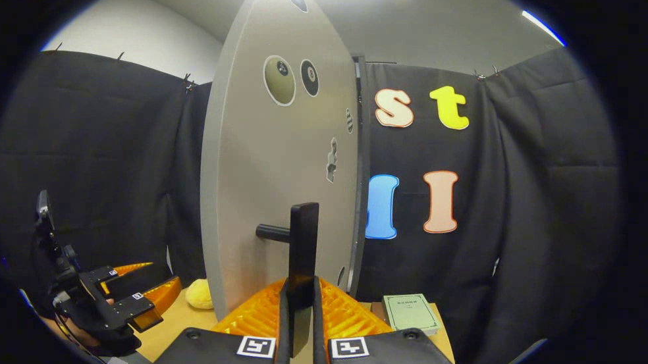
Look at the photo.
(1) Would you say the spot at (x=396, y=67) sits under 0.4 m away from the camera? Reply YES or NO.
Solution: NO
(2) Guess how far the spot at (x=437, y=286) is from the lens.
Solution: That's 72.2 cm.
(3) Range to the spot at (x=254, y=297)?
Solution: Roughly 9.8 cm.
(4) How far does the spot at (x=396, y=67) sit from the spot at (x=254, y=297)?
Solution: Around 107.1 cm, point to point.
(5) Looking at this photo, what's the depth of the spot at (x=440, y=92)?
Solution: Maybe 77.5 cm.
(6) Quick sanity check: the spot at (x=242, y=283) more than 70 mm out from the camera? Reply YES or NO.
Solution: YES
